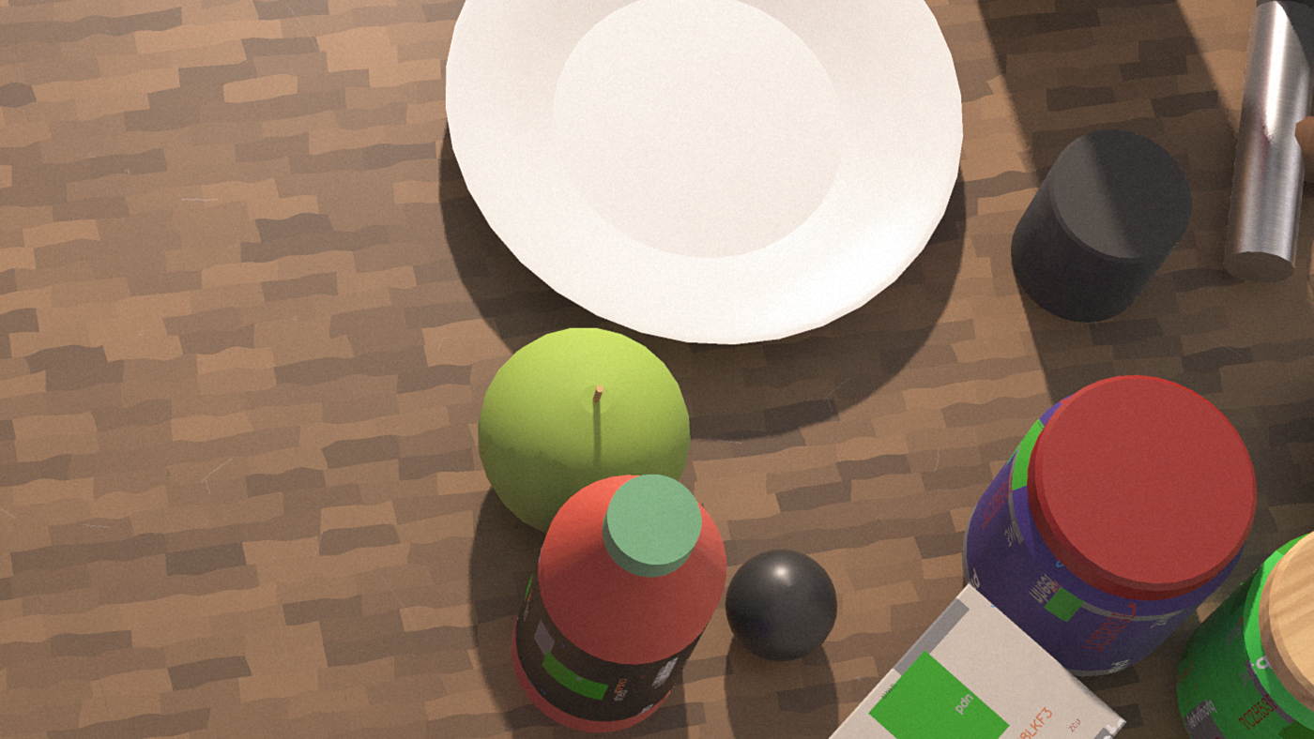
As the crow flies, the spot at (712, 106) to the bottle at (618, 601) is twenty-seven centimetres.
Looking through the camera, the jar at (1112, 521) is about one hundred seven centimetres away.
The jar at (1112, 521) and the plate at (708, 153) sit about twenty-three centimetres from each other.
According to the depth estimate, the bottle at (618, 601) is one hundred two centimetres from the camera.
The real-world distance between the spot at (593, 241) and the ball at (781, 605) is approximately sixteen centimetres.
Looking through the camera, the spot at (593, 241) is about one hundred eighteen centimetres away.
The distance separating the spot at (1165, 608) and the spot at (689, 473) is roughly nineteen centimetres.
